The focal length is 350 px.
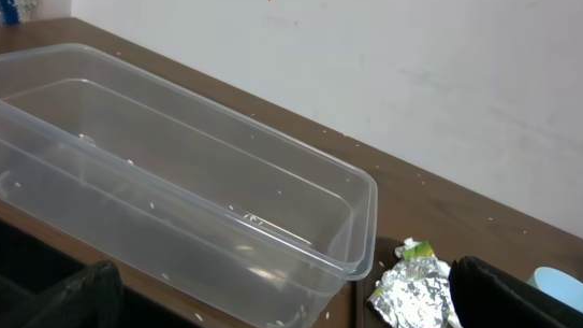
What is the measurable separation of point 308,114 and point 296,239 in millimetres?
313

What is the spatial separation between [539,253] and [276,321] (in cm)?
45.9

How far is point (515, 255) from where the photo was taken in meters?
0.49

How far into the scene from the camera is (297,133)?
55.9 centimetres

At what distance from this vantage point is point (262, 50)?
23.11 inches

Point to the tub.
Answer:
(156, 174)

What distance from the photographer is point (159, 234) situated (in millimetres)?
240

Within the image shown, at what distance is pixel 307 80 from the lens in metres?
0.59

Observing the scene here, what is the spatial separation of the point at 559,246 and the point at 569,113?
0.21m

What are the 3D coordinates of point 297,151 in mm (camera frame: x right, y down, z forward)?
(6, -12, 318)

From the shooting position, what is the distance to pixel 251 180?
1.121 feet

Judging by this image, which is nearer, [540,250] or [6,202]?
[6,202]

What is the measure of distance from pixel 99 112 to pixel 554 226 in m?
0.72

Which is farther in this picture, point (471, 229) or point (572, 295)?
point (471, 229)

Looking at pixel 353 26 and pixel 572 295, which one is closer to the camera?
pixel 572 295

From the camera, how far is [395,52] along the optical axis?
1.776ft

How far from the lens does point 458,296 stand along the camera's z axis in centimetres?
9.2

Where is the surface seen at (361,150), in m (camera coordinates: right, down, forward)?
(0.117, -0.024, 0.592)
